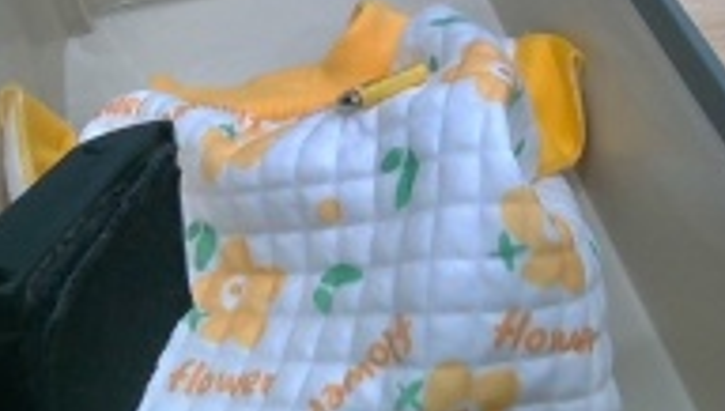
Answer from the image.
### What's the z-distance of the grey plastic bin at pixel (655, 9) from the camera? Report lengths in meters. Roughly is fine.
0.22 m

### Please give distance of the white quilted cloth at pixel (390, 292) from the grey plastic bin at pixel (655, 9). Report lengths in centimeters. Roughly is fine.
11 cm

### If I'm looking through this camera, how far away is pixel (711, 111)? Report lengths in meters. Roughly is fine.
0.20 m

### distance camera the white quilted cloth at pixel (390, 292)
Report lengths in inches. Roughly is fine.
7 in

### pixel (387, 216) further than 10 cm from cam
Yep

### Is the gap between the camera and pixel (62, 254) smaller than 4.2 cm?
Nope

